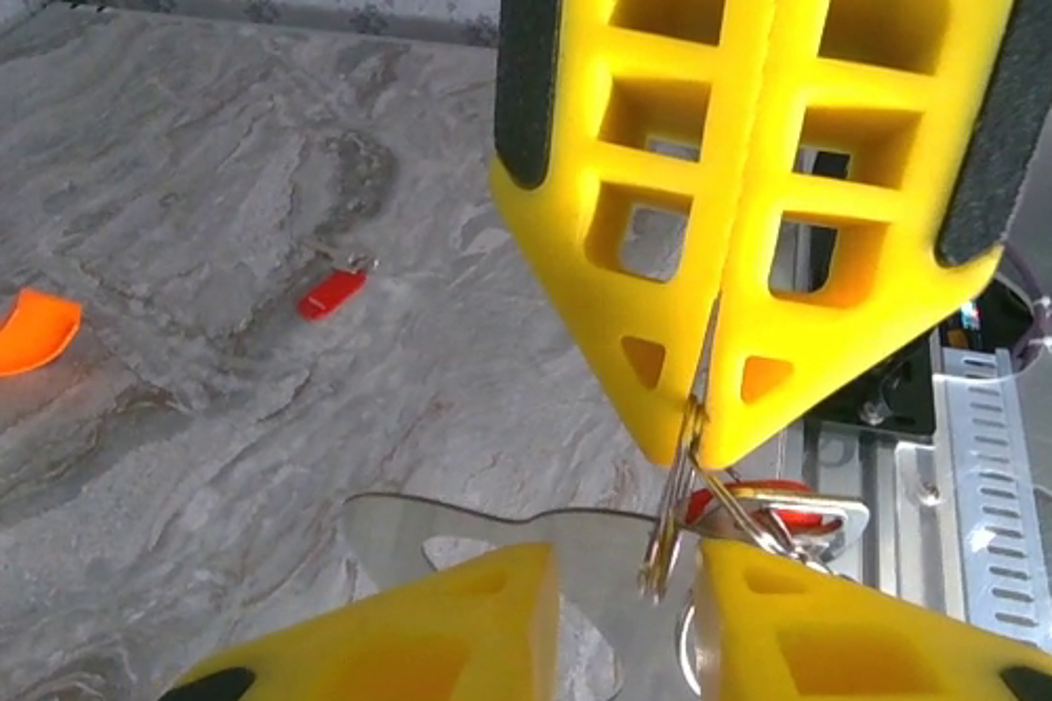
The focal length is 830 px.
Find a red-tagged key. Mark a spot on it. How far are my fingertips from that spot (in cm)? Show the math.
Where the fingertips would meet: at (623, 590), depth ≈ 9.3 cm
Red-tagged key: at (337, 289), depth ≈ 51.7 cm
Forward = object depth - fingertip depth = 51.7 - 9.3 = 42.4 cm
Right of the fingertips ≈ -17.3 cm
Down from the fingertips ≈ -2.9 cm
Total distance = √(forward² + right² + down²) = √(42.4² + (-17.3)² + (-2.9)²) = 45.9 cm
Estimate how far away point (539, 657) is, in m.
0.07
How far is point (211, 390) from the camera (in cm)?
46.6
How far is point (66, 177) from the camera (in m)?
0.60
